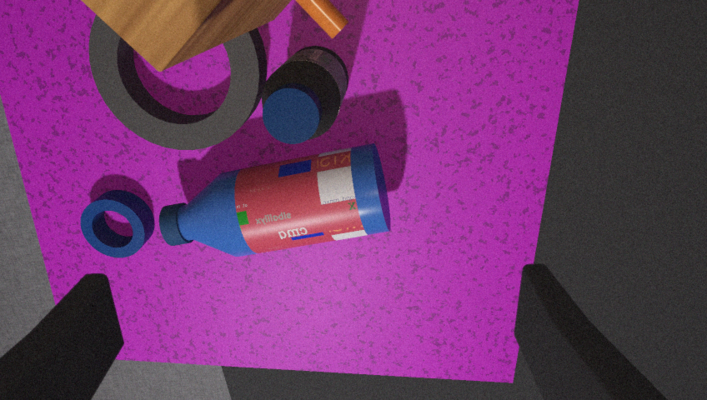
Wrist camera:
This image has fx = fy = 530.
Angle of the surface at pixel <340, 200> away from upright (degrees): 75
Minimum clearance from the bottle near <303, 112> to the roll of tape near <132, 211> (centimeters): 14.7
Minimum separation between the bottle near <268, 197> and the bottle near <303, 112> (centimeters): 2.3
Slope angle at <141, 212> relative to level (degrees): 89
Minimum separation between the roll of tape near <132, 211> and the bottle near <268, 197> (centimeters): 2.8
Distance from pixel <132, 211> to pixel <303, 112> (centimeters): 19.5
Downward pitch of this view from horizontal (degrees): 66
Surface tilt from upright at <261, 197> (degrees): 54
